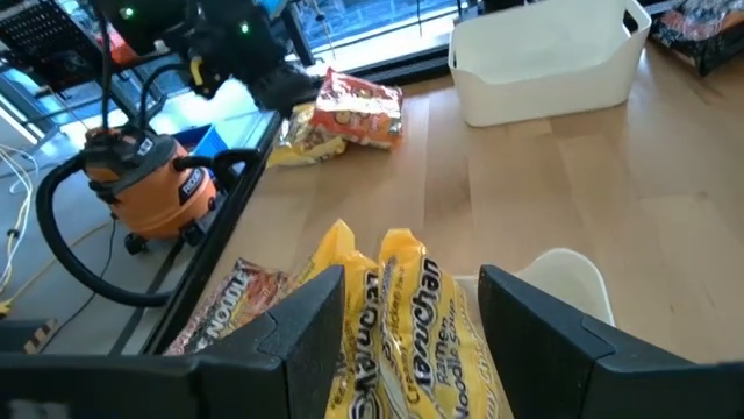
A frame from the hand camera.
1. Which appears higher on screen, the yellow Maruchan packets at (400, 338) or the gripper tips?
In the 2D image, the gripper tips appear higher than the yellow Maruchan packets at (400, 338).
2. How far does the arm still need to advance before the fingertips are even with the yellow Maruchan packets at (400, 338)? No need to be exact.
Looks like 2 in.
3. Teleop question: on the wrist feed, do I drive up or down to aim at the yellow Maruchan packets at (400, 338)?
It has to go down to point at the yellow Maruchan packets at (400, 338).
